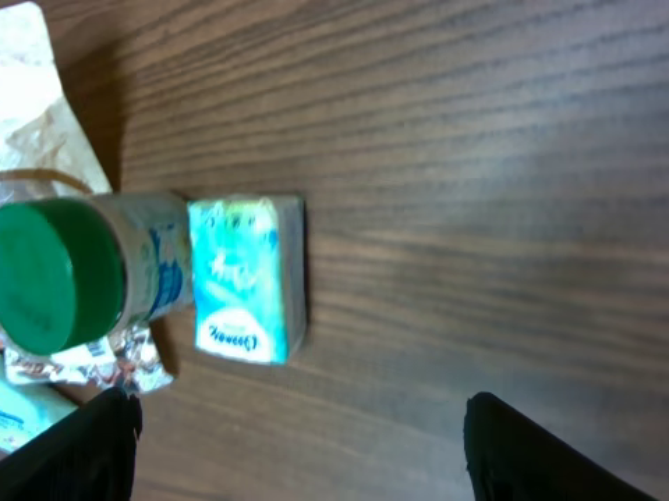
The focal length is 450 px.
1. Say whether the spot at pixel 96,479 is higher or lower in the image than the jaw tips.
lower
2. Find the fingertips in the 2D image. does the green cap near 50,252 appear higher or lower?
higher
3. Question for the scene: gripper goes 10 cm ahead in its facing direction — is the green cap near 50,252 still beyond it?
no
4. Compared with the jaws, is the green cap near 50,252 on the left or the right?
left
